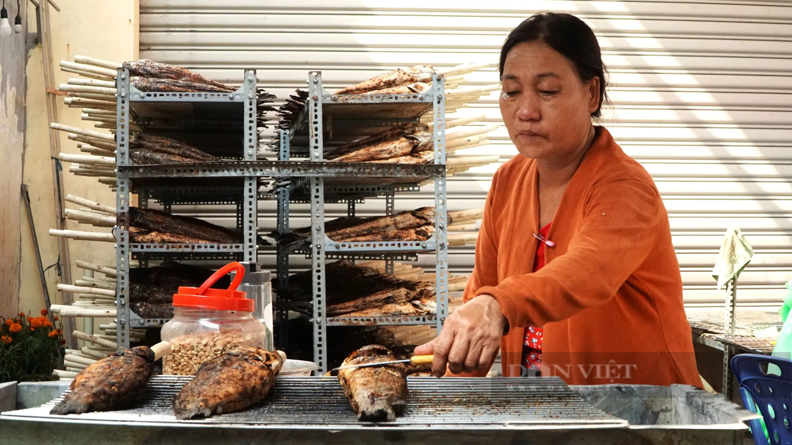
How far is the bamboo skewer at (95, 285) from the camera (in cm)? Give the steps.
Edges: (74, 283), (116, 286)
Real span ≈ 31.9 cm
Span in the image = √((116 − 74)² + (286 − 283)²) = 42 px
Focal length ≈ 700 px
Depth = focal length × real span / span in the image = 700 × 31.9 / 42 = 531.7 cm
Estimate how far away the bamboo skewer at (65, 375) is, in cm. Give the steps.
Edges: (52, 373), (75, 376)
Real span ≈ 15.6 cm
Span in the image = √((75 − 52)² + (376 − 373)²) = 23 px
Depth = focal length × real span / span in the image = 700 × 15.6 / 23 = 474.8 cm
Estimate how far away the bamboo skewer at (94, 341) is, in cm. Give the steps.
Edges: (72, 332), (117, 347)
Real span ≈ 33.5 cm
Span in the image = √((117 − 72)² + (347 − 332)²) = 47 px
Depth = focal length × real span / span in the image = 700 × 33.5 / 47 = 498.9 cm
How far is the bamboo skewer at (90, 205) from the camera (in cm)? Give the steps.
Edges: (65, 197), (116, 212)
Real span ≈ 38.8 cm
Span in the image = √((116 − 65)² + (212 − 197)²) = 53 px
Depth = focal length × real span / span in the image = 700 × 38.8 / 53 = 512.5 cm
